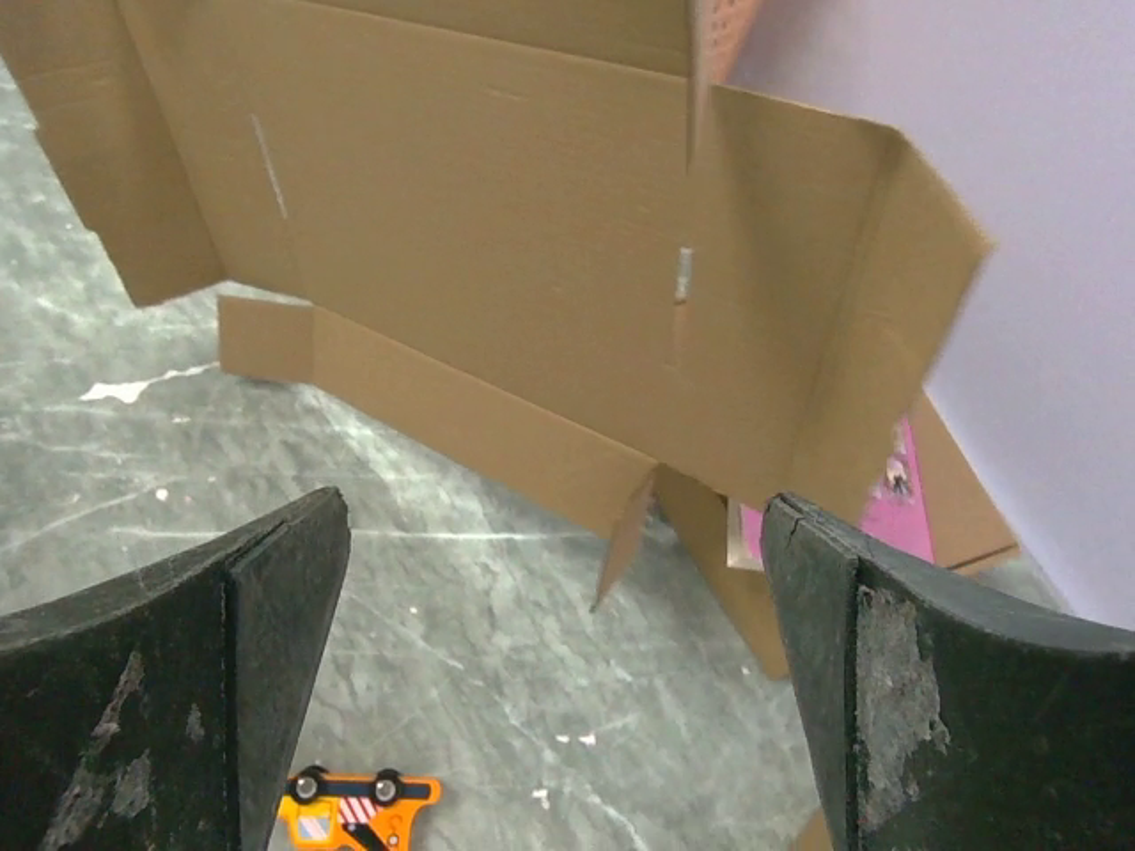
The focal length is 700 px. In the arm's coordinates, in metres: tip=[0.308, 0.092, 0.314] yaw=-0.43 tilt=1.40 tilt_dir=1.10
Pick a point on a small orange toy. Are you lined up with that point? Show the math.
Small orange toy: at (332, 811)
Where the gripper would land, going straight down: (457, 699)
Error right in the picture: about -0.061 m
Error up in the picture: about -0.060 m
Picture right, in the arm's axes = (cos(yaw), sin(yaw)) = (cos(-0.43), sin(-0.43)) = (0.909, -0.417)
Picture up, in the arm's axes = (-sin(yaw), cos(yaw)) = (0.417, 0.909)
Move = error right * picture right + error up * picture up = -0.061 * (0.909, -0.417) + (-0.060) * (0.417, 0.909) = (-0.080, -0.029) m
Goal = tip + move = (0.308, 0.092) + (-0.080, -0.029) = (0.228, 0.063) m
Length of the move = sqrt((-0.080)^2 + (-0.029)^2) = 0.085 m
Lined up (within 0.02 m)? 0.085 >= 0.02, so no
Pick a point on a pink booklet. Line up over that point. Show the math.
Pink booklet: at (896, 522)
Where the gripper would land, going straight down: (457, 699)
Error right in the picture: about 0.248 m
Error up in the picture: about 0.096 m
Picture right, in the arm's axes = (cos(yaw), sin(yaw)) = (cos(-0.43), sin(-0.43)) = (0.909, -0.417)
Picture up, in the arm's axes = (-sin(yaw), cos(yaw)) = (0.417, 0.909)
Move = error right * picture right + error up * picture up = 0.248 * (0.909, -0.417) + 0.096 * (0.417, 0.909) = (0.265, -0.016) m
Goal = tip + move = (0.308, 0.092) + (0.265, -0.016) = (0.573, 0.076) m
Length of the move = sqrt(0.265^2 + (-0.016)^2) = 0.265 m
Lined up before moving (within 0.02 m)? 0.265 >= 0.02, so no
